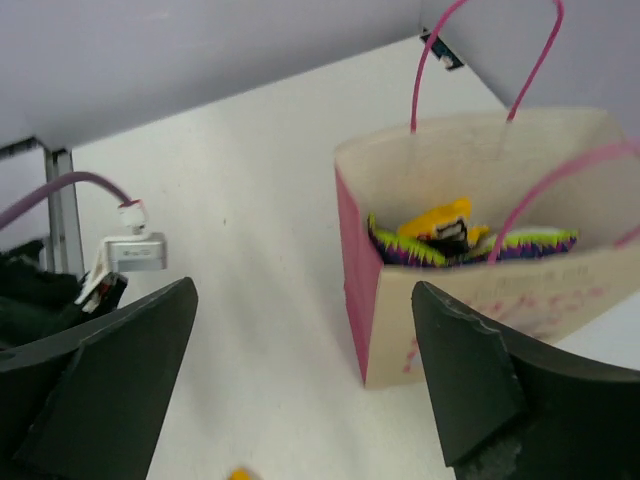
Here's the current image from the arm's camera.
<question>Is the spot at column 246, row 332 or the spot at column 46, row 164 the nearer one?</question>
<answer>That's the spot at column 246, row 332.</answer>
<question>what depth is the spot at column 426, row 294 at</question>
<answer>Depth: 5.4 in.</answer>
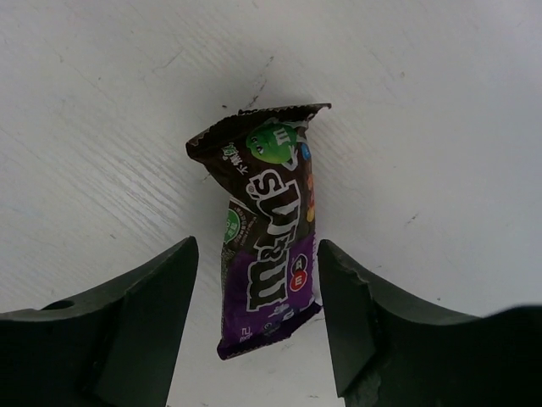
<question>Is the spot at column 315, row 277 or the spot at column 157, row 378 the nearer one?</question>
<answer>That's the spot at column 157, row 378.</answer>
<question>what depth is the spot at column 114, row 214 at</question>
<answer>Depth: 6.4 in.</answer>
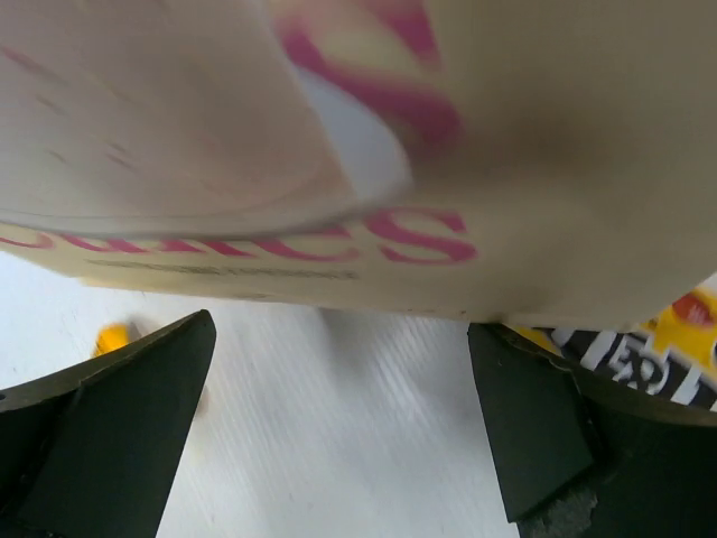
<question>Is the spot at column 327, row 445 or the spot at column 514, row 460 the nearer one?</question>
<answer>That's the spot at column 514, row 460.</answer>
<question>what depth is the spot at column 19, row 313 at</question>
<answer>Depth: 10.4 in.</answer>
